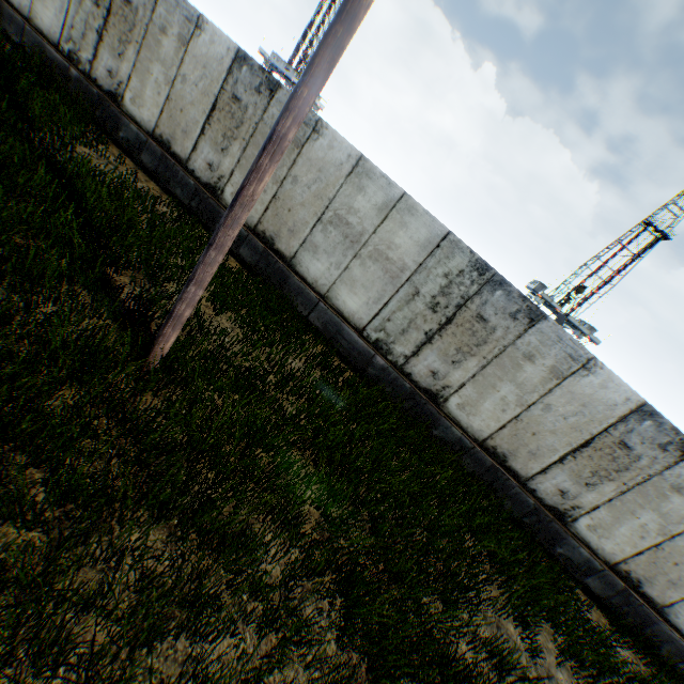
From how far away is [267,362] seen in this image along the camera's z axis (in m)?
6.30

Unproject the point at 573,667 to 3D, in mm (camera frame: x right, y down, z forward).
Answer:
(3853, 5419, 5695)

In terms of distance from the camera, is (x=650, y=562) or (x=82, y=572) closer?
(x=82, y=572)

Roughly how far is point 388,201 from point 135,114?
7063 mm

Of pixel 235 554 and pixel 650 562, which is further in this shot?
pixel 650 562

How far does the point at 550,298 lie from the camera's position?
204ft

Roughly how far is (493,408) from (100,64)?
42.0 ft

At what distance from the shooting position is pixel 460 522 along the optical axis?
618 cm

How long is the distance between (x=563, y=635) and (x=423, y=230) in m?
7.97

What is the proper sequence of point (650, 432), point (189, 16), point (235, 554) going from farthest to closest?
point (189, 16), point (650, 432), point (235, 554)

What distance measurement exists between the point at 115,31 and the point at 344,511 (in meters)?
12.0

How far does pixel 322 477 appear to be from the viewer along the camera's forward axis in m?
5.03

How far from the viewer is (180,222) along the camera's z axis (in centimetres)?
803

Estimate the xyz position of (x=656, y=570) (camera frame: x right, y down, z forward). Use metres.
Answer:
(6.50, 4.71, 7.06)

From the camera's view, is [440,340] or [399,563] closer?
[399,563]

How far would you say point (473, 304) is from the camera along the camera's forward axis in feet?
23.2

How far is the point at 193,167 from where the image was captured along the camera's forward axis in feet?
28.0

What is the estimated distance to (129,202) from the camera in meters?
6.65

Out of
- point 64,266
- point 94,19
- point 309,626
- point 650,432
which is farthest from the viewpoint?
point 94,19

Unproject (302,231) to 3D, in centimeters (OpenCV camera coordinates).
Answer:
(-91, -257, 795)

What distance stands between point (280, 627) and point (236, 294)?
18.2 feet

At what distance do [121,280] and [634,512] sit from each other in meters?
10.6

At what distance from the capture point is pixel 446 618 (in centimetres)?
452
